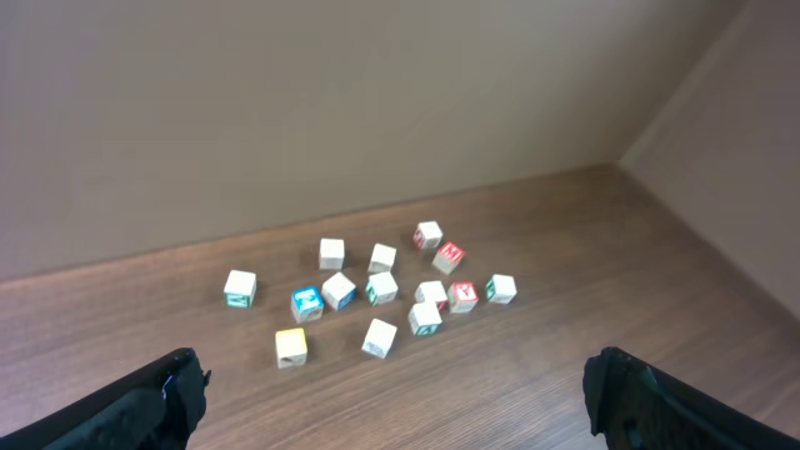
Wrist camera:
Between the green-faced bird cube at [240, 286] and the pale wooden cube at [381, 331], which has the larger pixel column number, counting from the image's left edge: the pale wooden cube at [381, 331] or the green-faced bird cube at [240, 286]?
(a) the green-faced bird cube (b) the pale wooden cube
b
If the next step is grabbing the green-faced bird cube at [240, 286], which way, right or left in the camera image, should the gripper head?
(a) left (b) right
a
